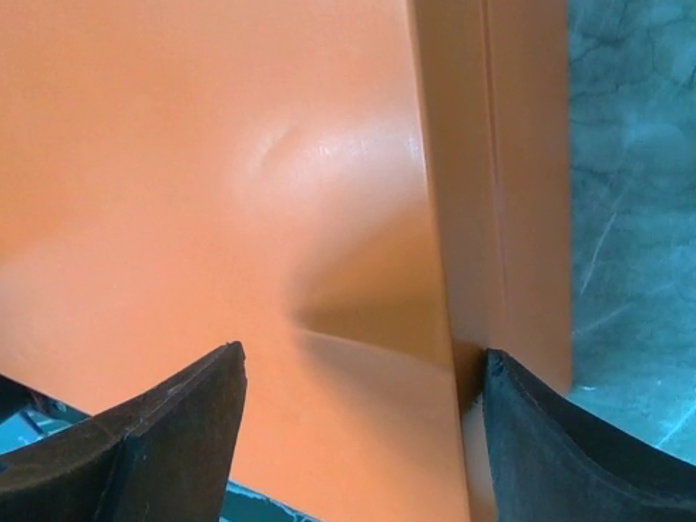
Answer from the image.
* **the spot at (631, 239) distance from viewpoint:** 17.8 centimetres.
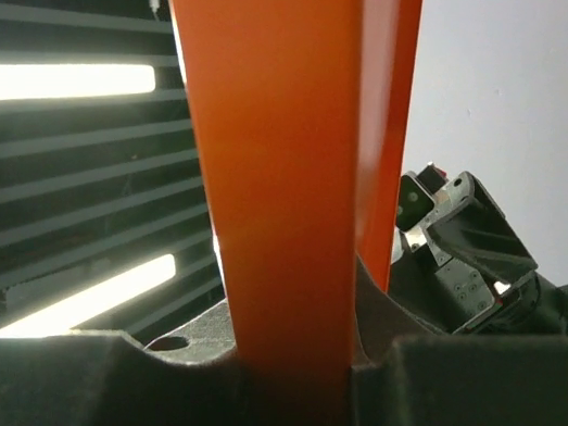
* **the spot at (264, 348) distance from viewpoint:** 7.0 centimetres.
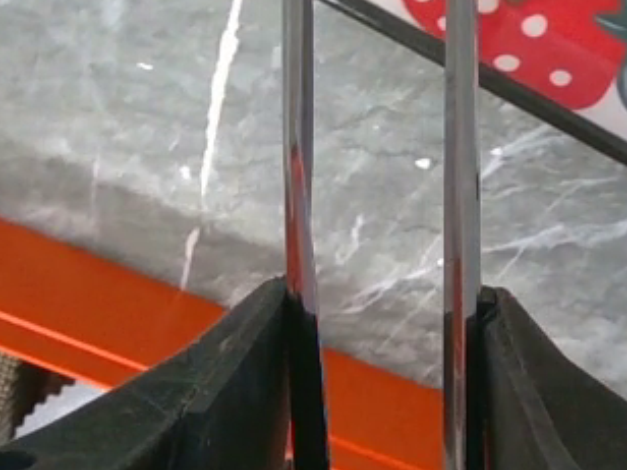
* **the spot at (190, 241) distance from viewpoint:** 31.1 centimetres.
